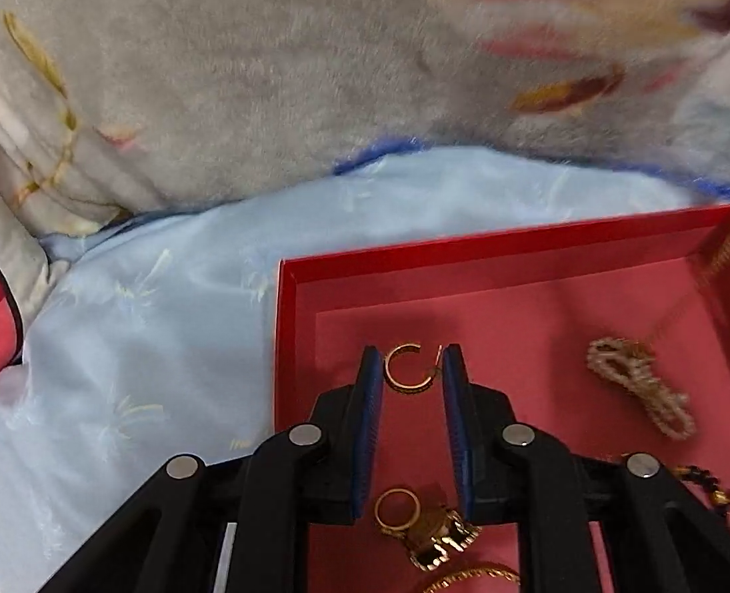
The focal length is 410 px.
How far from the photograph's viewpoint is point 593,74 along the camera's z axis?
145mm

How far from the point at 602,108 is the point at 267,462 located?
0.204 metres

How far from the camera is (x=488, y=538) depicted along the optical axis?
0.494 feet

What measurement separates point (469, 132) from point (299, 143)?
95 millimetres

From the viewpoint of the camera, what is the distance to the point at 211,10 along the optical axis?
0.454 feet

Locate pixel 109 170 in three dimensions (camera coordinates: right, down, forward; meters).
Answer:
(-0.183, -0.081, 0.238)

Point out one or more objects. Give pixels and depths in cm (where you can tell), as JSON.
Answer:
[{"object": "red tray", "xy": [293, 324], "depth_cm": 17.6}, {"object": "gold hoop earring", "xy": [407, 367]}, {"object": "chain", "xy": [723, 254]}]

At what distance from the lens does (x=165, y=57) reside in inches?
6.30

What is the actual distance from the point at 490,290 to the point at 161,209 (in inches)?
9.02

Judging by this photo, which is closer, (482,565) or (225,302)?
(482,565)

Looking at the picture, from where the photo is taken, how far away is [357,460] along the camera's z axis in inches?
3.12

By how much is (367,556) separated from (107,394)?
0.537ft

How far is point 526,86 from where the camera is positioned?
0.530 ft

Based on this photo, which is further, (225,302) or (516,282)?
(225,302)

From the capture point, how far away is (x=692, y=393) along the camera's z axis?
0.158 m

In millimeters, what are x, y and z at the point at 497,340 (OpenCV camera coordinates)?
(64, 22, 192)

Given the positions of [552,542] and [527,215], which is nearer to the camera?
[552,542]

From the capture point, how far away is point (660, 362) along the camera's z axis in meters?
0.169
